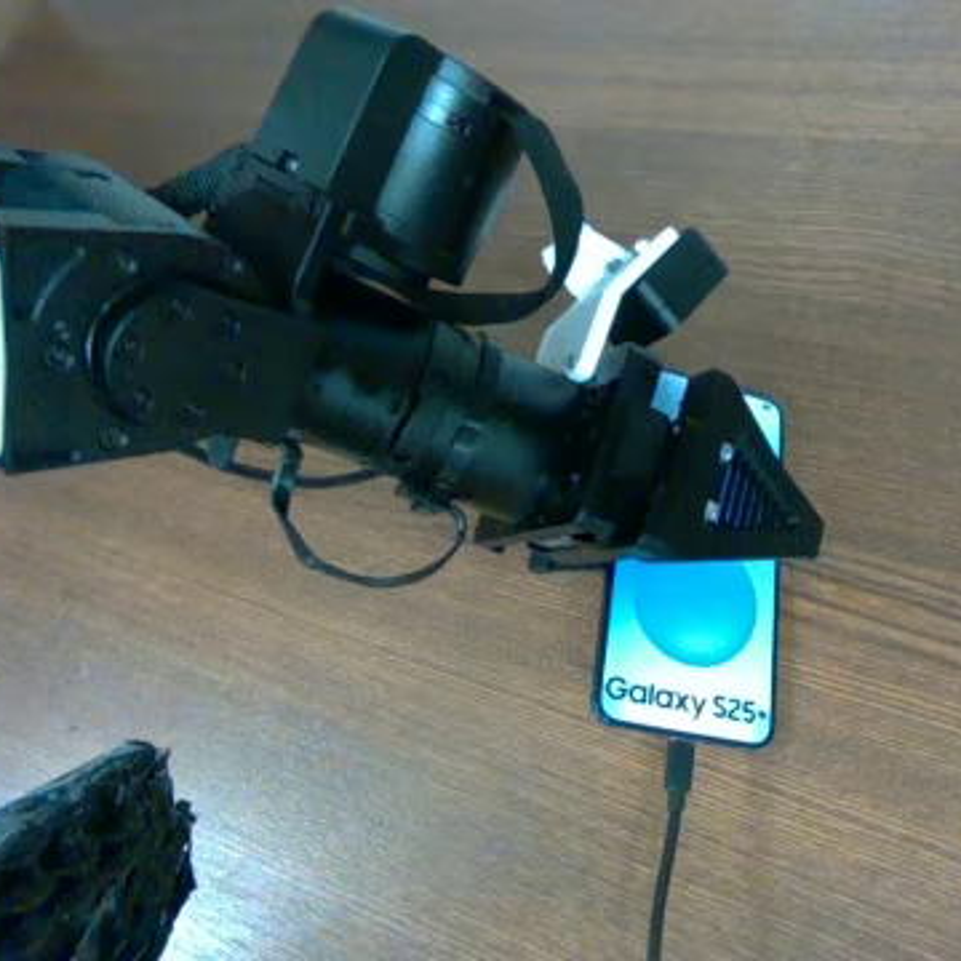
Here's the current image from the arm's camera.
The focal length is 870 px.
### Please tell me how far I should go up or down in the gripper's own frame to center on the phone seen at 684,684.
You'd move 157 millimeters down.

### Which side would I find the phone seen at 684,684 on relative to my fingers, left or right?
Looks like right.

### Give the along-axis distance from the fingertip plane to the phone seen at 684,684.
It's 221 millimeters.

